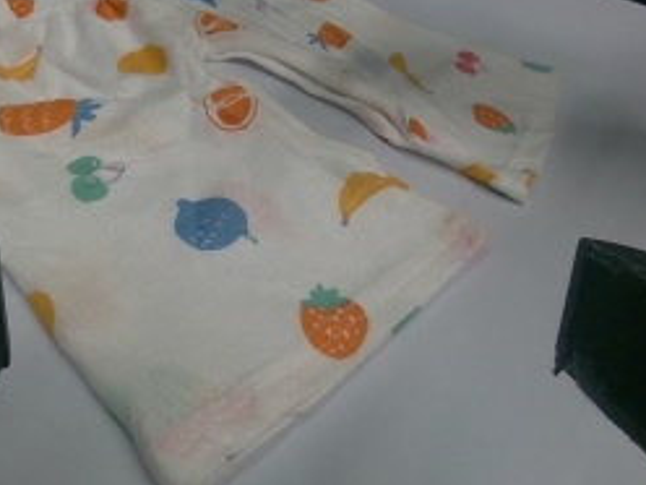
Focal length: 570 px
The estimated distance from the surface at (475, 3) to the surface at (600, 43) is 0.093 meters.
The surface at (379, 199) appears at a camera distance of 0.245 meters.
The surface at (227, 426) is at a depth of 0.157 meters.
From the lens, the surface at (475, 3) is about 0.452 meters away.
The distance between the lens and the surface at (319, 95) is 0.298 meters.
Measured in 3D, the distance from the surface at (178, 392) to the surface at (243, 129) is 0.131 meters.
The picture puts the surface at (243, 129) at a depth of 0.251 meters.
